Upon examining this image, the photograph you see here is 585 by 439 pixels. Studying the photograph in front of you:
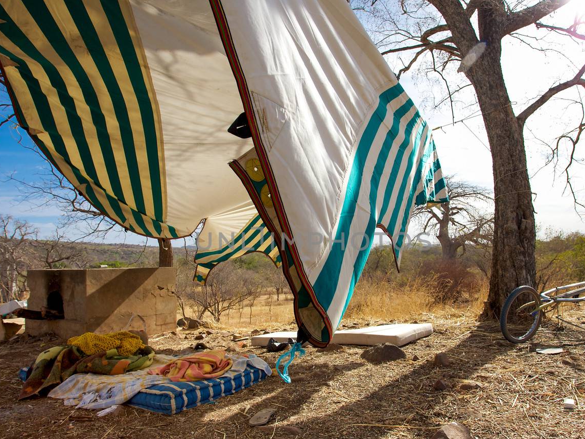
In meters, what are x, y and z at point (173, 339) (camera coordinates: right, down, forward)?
(-1.71, 1.74, 5.69)

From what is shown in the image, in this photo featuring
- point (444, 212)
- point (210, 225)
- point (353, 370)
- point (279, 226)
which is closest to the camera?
point (279, 226)

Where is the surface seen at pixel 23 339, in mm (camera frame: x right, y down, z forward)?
(-3849, 1730, 5750)

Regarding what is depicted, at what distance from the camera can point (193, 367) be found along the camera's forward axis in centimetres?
339

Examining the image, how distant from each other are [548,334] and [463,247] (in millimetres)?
12998

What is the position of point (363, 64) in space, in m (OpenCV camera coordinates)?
(0.53, -1.15, 2.96)

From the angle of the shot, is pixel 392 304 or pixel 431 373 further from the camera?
pixel 392 304

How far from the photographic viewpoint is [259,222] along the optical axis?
6.42 m

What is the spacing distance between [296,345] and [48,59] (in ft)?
9.81

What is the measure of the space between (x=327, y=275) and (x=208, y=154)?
9.40ft

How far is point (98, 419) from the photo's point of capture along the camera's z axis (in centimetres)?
279

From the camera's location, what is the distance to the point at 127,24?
319 centimetres

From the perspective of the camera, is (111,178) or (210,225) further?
(210,225)

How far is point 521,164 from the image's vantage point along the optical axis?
533cm

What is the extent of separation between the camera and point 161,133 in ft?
13.3

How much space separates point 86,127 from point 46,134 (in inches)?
13.3

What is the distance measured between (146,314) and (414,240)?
5577mm

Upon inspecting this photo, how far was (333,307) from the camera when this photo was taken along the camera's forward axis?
76.9 inches

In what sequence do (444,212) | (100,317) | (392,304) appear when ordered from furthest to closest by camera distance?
(444,212) → (392,304) → (100,317)

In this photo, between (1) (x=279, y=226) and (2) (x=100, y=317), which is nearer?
(1) (x=279, y=226)

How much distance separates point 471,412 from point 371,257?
16.1 metres

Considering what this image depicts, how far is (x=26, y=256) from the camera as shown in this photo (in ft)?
49.7

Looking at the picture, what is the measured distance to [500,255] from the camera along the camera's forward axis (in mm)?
5135
